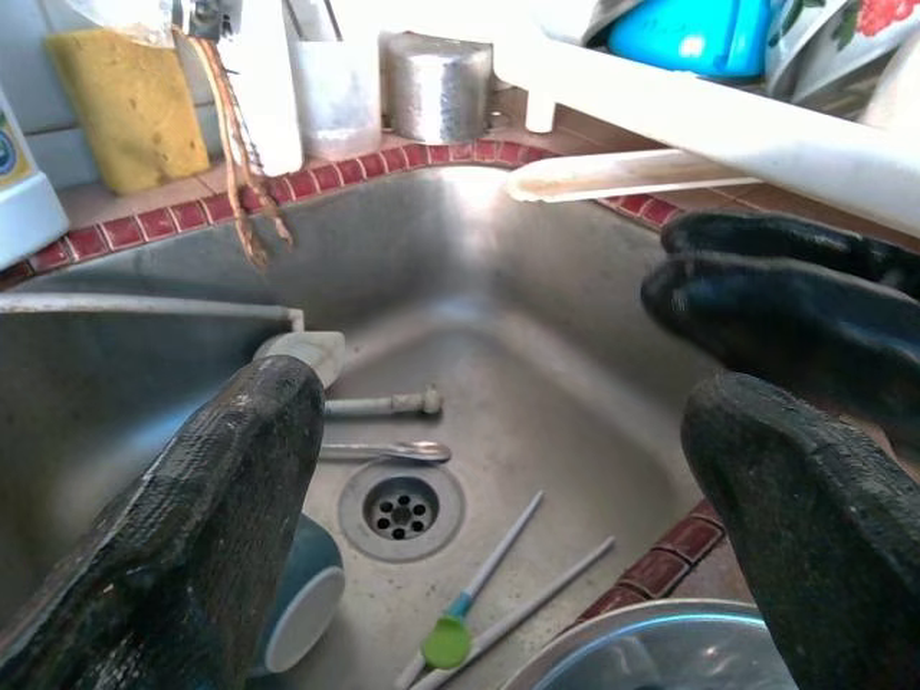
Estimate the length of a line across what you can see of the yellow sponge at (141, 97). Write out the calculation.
Physical span: about 6.5 cm
Edges: (81, 120), (185, 81)
Apparent span = sqrt((185 - 81)^2 + (120 - 81)^2) = 111 px
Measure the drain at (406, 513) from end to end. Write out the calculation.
Physical span: about 8.3 cm
Edges: (339, 505), (460, 520)
Apparent span = sqrt((460 - 339)^2 + (520 - 505)^2) = 122 px
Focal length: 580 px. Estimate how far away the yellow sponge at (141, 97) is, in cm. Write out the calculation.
Distance from the camera = focal length * physical span / apparent span = 580 * 6.5 / 111 = 34.0 cm
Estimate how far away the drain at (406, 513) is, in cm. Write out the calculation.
Distance from the camera = focal length * physical span / apparent span = 580 * 8.3 / 122 = 39.5 cm
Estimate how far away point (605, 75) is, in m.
0.382
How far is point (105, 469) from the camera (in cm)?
36.9
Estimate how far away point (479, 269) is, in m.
0.510
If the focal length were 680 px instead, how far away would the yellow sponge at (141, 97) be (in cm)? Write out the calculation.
Distance from the camera = focal length * physical span / apparent span = 680 * 6.5 / 111 = 39.8 cm
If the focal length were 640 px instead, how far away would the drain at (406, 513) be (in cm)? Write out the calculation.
Distance from the camera = focal length * physical span / apparent span = 640 * 8.3 / 122 = 43.5 cm
